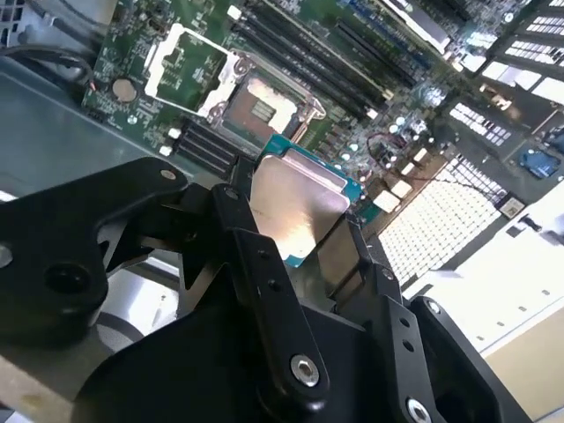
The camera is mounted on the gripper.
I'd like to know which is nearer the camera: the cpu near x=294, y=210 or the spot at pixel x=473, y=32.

the cpu near x=294, y=210

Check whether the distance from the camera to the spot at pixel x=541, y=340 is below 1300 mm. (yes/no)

no

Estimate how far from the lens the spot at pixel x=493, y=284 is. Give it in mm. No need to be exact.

491 mm

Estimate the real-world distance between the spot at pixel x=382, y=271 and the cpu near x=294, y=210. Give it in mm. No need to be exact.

41 mm

